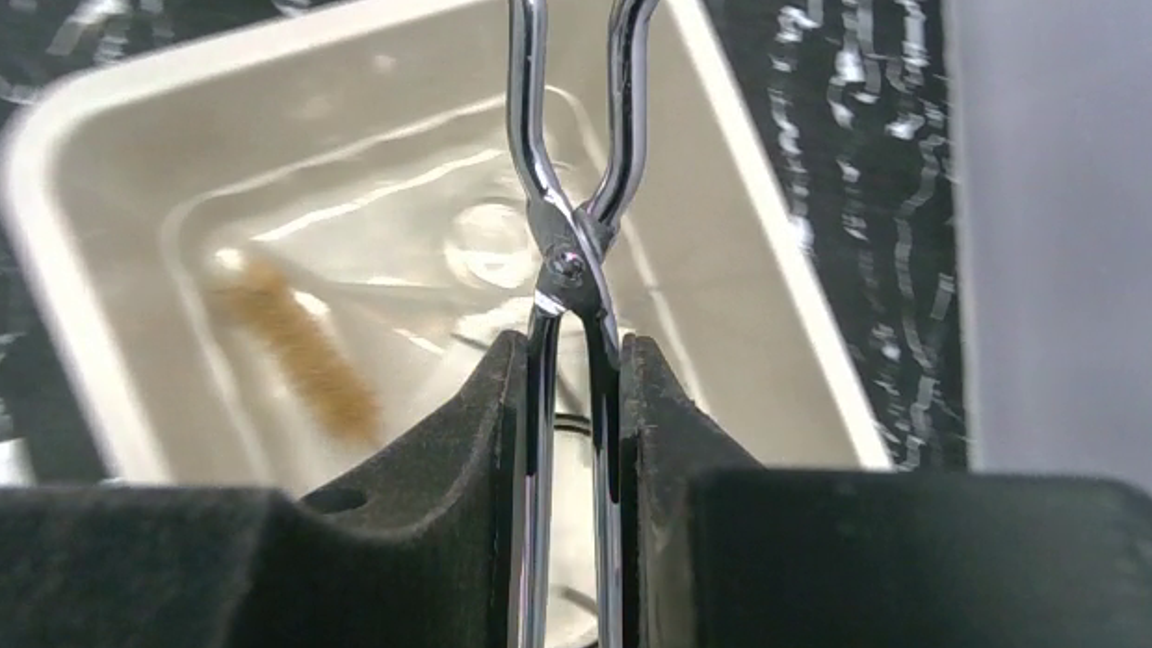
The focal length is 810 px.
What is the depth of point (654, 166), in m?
0.32
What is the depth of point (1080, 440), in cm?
43.7
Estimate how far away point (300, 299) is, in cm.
35.5
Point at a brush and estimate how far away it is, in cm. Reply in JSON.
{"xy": [257, 294], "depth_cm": 34.5}
